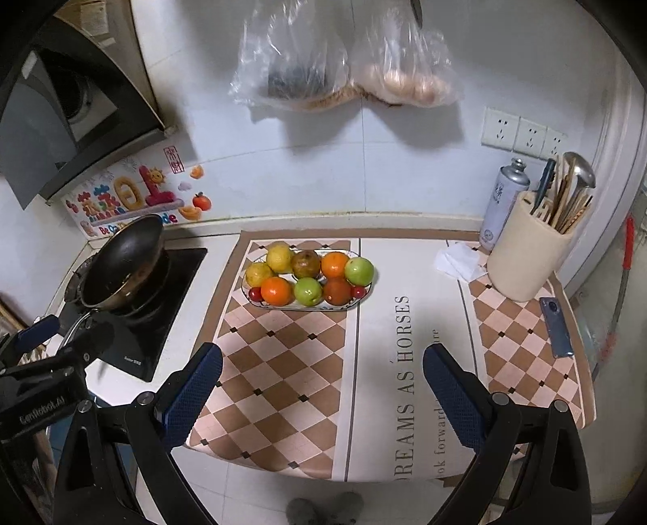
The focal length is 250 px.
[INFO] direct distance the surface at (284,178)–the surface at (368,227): 25.0 cm
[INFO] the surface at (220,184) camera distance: 58.5 cm
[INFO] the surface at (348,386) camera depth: 39.4 cm
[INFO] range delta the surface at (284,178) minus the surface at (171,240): -17.2 cm
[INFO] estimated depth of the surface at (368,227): 63.9 cm
